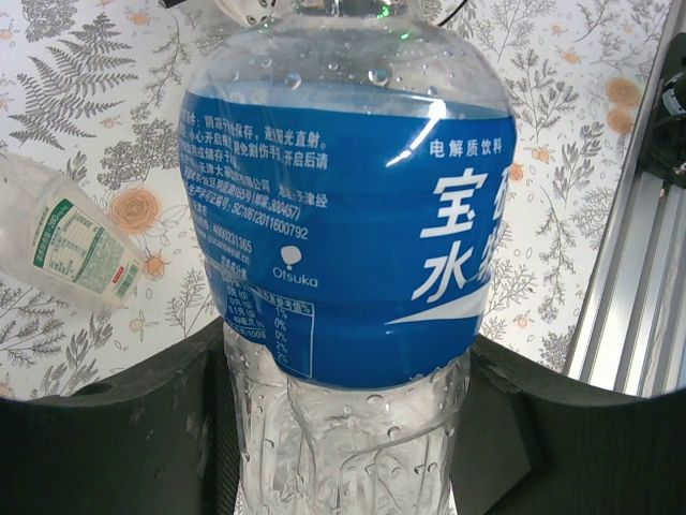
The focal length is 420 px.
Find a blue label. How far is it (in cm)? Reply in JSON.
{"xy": [346, 225], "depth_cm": 6.2}
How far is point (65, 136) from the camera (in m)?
0.369
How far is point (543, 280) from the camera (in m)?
0.368
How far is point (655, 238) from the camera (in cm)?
39.3
